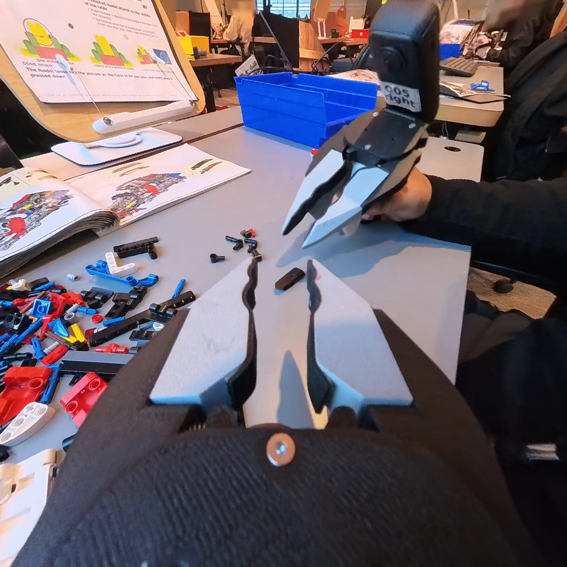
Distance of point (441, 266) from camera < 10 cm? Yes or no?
No
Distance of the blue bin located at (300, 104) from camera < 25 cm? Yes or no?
No
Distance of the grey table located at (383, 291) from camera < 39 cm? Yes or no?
Yes
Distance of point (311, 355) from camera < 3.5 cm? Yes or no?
No
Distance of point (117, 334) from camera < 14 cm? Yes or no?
No
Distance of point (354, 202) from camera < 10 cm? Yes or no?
No
